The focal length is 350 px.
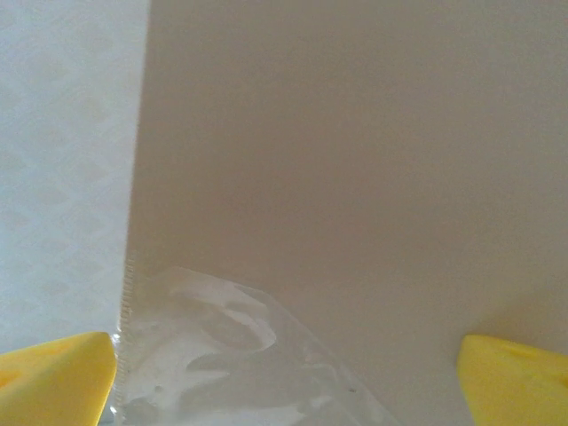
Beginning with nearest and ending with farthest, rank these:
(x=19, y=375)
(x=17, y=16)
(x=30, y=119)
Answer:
(x=19, y=375)
(x=17, y=16)
(x=30, y=119)

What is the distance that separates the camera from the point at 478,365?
8.4 cm

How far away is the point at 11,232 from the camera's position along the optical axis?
1.260 ft

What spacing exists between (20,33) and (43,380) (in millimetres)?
352

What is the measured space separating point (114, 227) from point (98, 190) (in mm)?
53

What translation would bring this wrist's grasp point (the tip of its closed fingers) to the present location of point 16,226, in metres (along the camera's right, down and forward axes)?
(-0.297, -0.024, 0.290)

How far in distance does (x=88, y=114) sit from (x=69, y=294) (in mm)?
242

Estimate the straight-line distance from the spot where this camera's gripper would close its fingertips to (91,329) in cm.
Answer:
50.2

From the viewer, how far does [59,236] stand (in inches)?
15.94

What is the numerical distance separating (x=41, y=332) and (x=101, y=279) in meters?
0.119

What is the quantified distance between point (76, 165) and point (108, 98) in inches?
3.24

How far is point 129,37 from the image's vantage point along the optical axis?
32.8 cm

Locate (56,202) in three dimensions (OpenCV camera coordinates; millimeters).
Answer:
(-252, -15, 384)

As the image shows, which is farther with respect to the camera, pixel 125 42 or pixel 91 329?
pixel 91 329

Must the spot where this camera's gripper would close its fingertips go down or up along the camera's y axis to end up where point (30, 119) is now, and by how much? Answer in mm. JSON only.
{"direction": "up", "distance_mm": 130}

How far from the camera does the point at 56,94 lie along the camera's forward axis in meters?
0.332

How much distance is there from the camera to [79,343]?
83 mm

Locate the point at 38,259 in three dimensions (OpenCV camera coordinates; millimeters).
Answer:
(-292, 52, 412)

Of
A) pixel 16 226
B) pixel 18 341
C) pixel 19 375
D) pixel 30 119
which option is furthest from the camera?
pixel 18 341

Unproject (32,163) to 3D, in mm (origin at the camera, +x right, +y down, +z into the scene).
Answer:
(-259, -54, 356)

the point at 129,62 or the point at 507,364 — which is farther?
the point at 129,62

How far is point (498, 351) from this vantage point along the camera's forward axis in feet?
0.257

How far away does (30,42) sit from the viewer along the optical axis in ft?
1.006

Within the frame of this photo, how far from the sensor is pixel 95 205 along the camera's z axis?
399mm

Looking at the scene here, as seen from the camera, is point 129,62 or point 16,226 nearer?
point 129,62

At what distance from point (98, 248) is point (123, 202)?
7.1 centimetres

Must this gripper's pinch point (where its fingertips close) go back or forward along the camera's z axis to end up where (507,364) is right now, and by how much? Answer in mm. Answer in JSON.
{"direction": "back", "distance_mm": 19}
